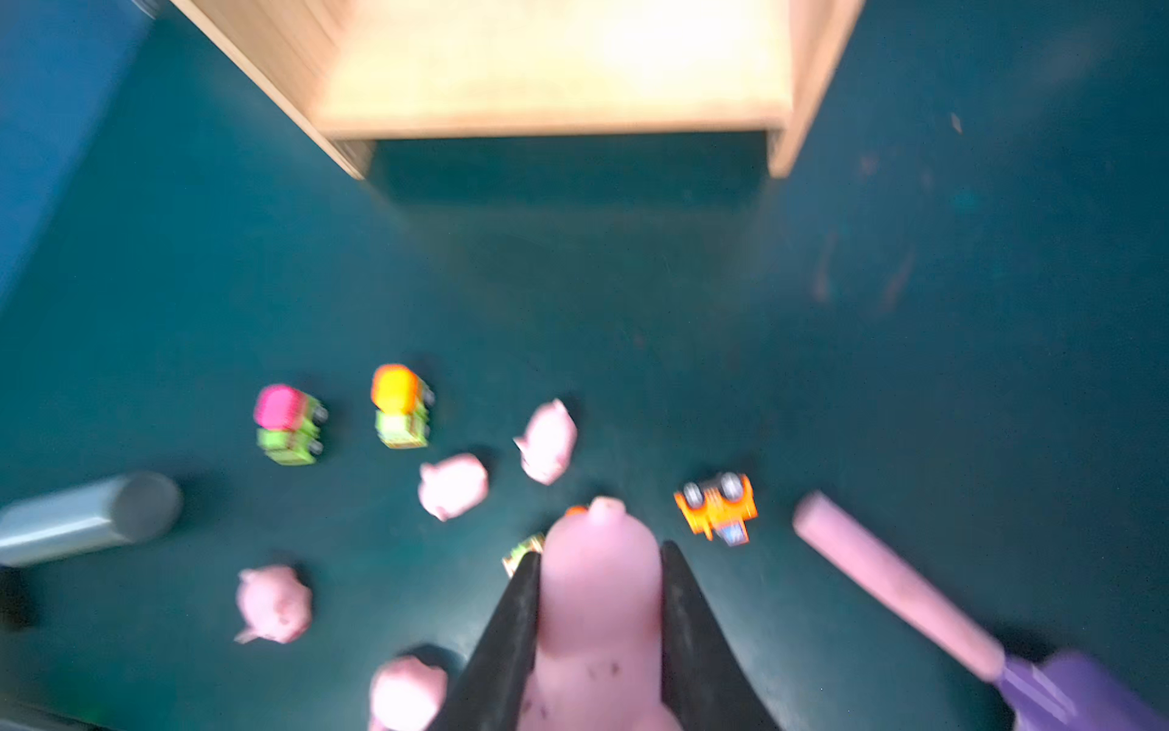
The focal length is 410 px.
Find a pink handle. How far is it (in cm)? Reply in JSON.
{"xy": [834, 534], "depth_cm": 23.0}
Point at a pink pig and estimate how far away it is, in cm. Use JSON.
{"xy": [545, 445], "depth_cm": 27.2}
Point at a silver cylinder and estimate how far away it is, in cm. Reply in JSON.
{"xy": [115, 511], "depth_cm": 28.9}
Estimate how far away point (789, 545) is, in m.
0.254
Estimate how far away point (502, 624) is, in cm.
7.0
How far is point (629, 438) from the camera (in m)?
0.288
